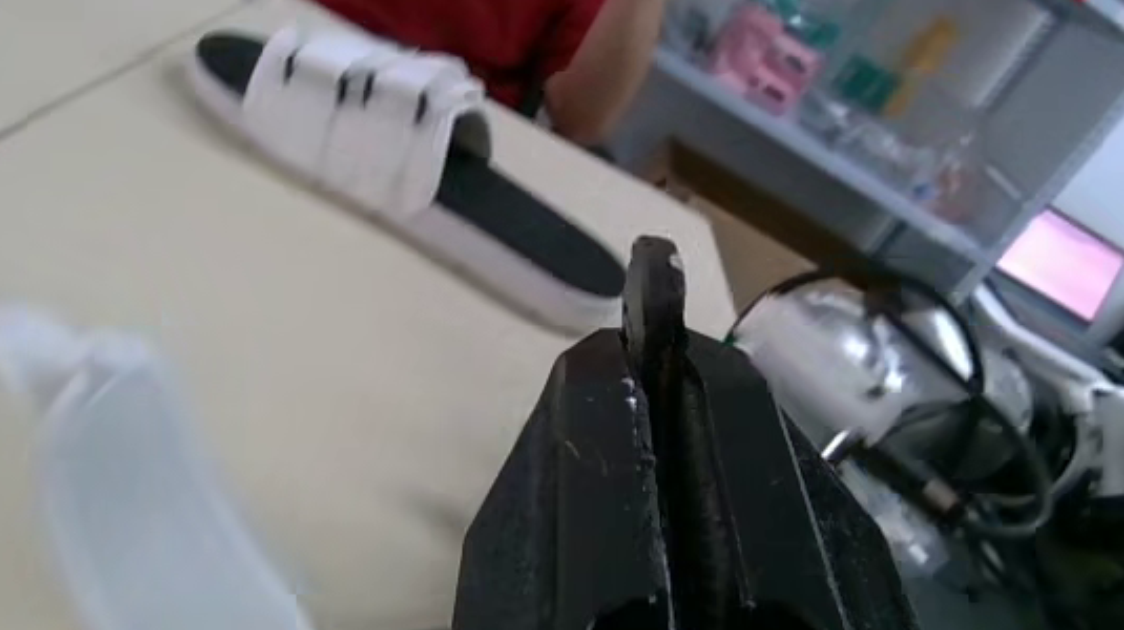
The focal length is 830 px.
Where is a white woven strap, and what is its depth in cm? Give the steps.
Location: (358, 112)
Edges: (258, 61), (446, 150)
Span in the image = sqrt((446 - 258)^2 + (150 - 61)^2) = 208 px
Physical span ≈ 10.0 cm
Distance = focal length * physical span / span in the image = 830 * 10.0 / 208 = 39.9 cm
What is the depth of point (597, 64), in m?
0.917
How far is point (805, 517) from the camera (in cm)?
6.4
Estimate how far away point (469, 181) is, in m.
0.452
